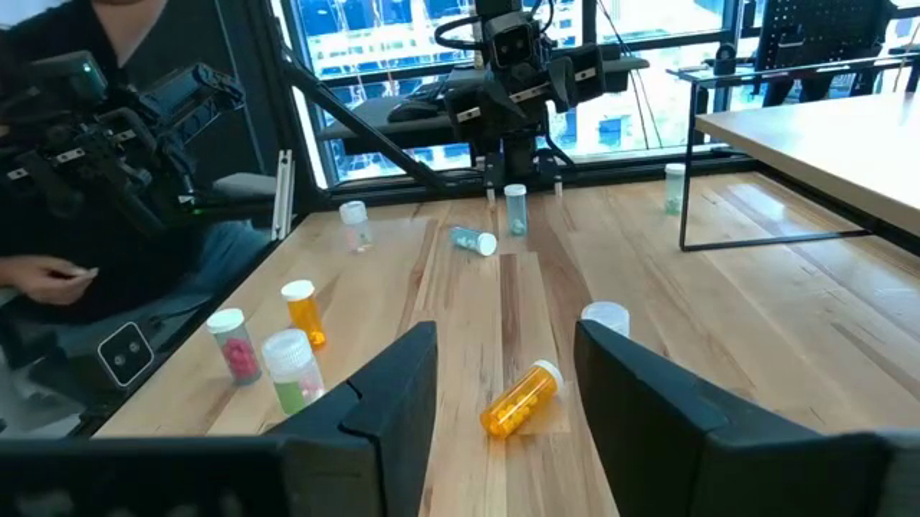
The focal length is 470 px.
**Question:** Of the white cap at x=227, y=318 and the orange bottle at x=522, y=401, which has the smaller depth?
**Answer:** the orange bottle

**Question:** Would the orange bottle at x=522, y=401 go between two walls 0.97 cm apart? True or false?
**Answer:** false

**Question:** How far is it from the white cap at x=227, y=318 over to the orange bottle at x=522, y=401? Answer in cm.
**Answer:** about 24.0 cm

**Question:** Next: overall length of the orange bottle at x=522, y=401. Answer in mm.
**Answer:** about 67 mm

